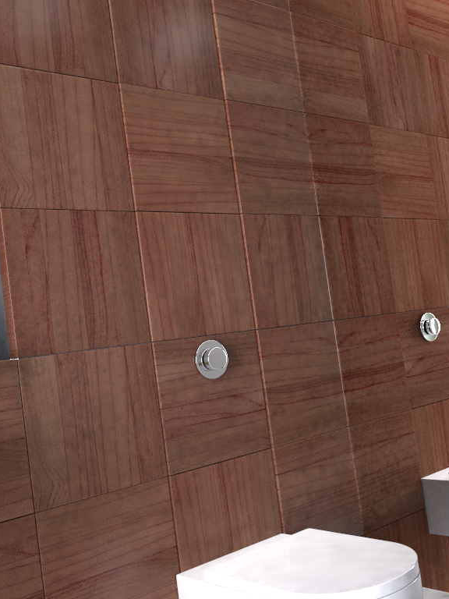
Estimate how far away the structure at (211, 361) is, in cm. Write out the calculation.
Edge pixels: (211, 339), (211, 378)
True size ≈ 9.8 cm
Apparent size = 378 − 339 = 39 px
Focal length ≈ 690 px
Depth = focal length × true size ÷ apparent size = 690 × 9.8 ÷ 39 = 173.4 cm
